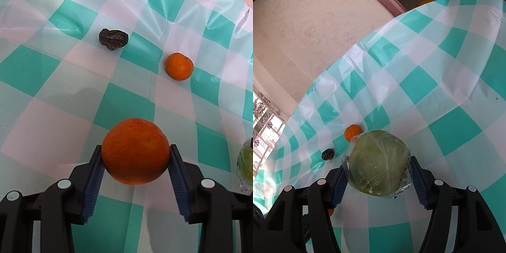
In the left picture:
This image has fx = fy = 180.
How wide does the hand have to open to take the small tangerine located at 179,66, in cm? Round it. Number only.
4

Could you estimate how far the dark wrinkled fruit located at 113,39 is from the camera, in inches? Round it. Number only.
8

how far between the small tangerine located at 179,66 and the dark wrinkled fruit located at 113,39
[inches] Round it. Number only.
4

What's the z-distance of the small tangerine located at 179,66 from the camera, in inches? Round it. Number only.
9

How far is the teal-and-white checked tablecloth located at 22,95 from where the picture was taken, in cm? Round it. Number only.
13

